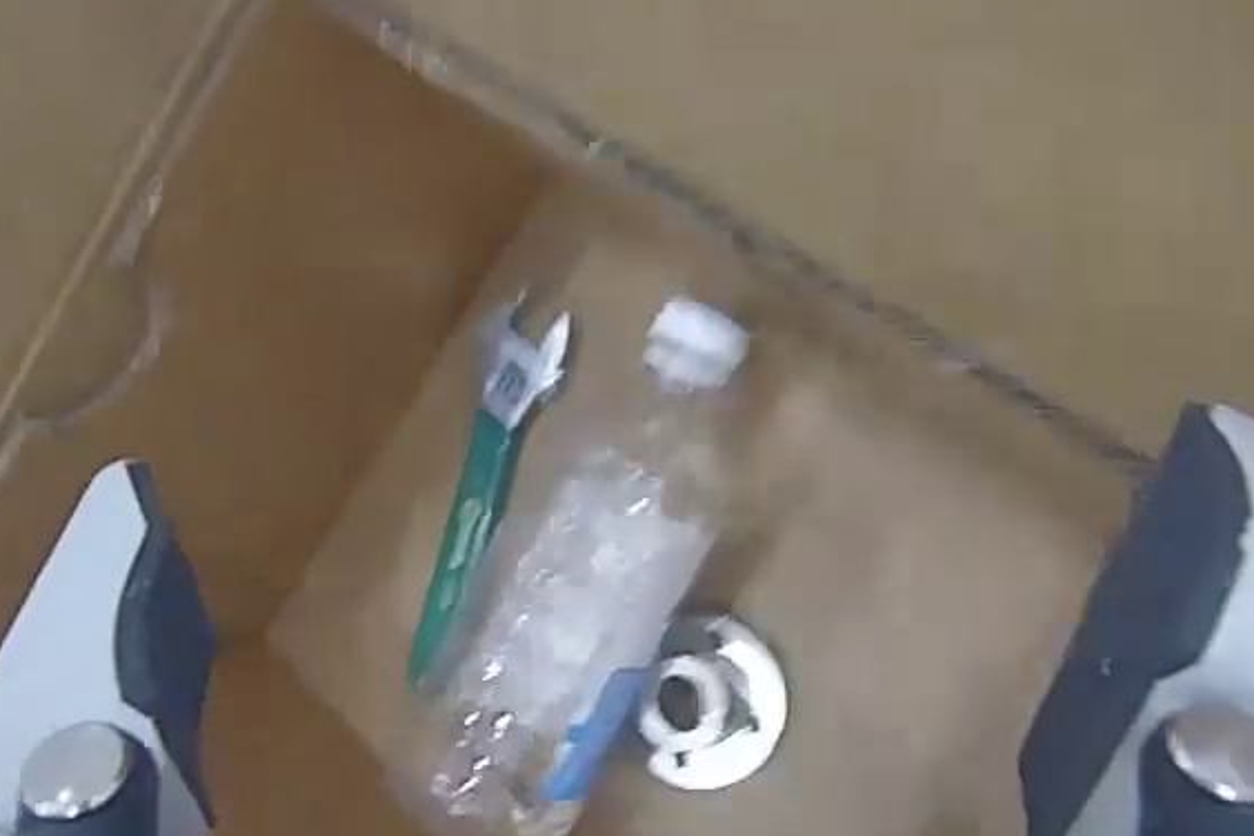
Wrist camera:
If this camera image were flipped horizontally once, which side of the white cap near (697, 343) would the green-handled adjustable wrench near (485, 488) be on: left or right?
Right.
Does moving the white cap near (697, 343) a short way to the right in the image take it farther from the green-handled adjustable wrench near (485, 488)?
Yes.
